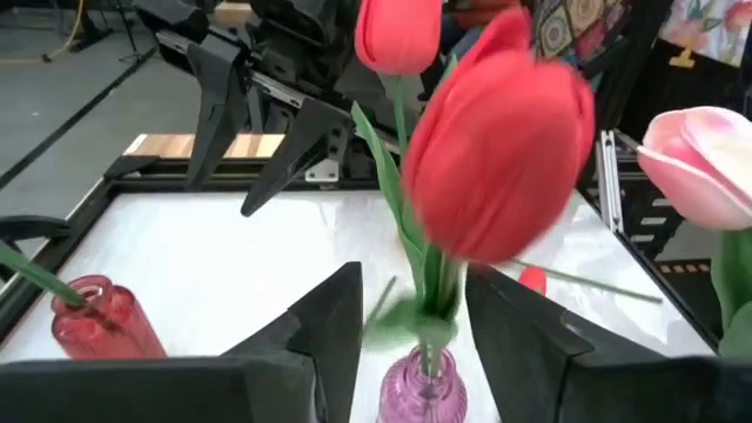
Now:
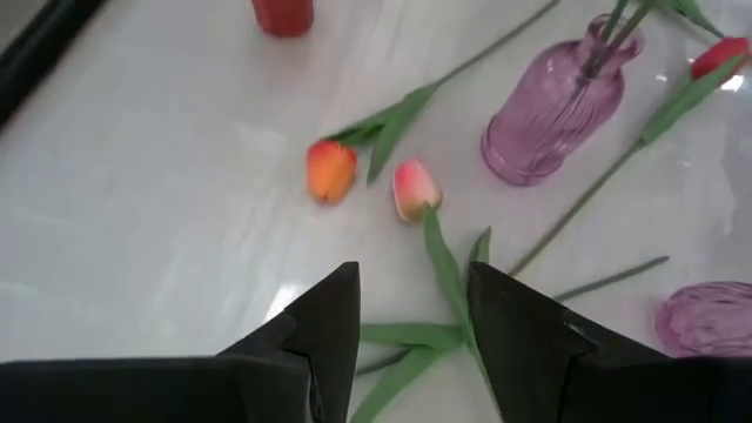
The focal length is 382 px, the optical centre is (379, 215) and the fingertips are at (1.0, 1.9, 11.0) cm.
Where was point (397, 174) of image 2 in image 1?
out of view
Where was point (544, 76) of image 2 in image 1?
[396, 399]
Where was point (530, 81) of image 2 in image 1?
[386, 405]
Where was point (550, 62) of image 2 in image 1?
[395, 386]
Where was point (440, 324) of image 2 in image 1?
out of view
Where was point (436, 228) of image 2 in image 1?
out of view
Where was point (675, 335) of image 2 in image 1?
out of view
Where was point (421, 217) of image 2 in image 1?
out of view
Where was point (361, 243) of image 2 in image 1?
out of view
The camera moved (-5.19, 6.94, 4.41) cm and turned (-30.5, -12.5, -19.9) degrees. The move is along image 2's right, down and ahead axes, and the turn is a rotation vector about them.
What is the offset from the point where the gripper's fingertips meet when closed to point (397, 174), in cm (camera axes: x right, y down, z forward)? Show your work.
In image 1: out of view, so can't triangulate
Depth ≈ 27.5 cm
Right of the camera = (x - centre x) * depth / focal length = (397 - 379) * 27.5 / 382 = 1.3 cm
Down from the camera = (y - centre y) * depth / focal length = (174 - 215) * 27.5 / 382 = -3.0 cm
From the fingertips = (right, down, depth) - fingertips = (1.3, -3.0, 27.5) - (1.0, 1.9, 11.0) = (0.3, -4.9, 16.5) cm
Is that point where the fingertips would close? no
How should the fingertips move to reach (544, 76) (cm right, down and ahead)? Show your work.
In image 1: (396, 399)
Lens distortion: small
Corrected for the turn = (396, 399) rotated by (30.5, 12.5, 19.9) degrees = (450, 197)
Disparity in y = 197 - 76 = 121 px
Pixels from centre = 197 - 215 = -18 px
Depth = (focal length * move down - pixels from centre * move ahead) / disparity = (382 * 6.94 - (-18) * 4.41) / 121 = (2651.08 - (-79.38)) / 121 = 2730.46 / 121 = 22.6 cm
Right of the camera = (x - centre x) * depth / focal length = (544 - 379) * 22.6 / 382 = 9.8 cm
Down from the camera = (y - centre y) * depth / focal length = (76 - 215) * 22.6 / 382 = -8.2 cm
From the fingertips = (right, down, depth) - fingertips = (9.8, -8.2, 22.6) - (1.0, 1.9, 11.0) = (8.8, -10.1, 11.6) cm
Is that point where the fingertips would close? no
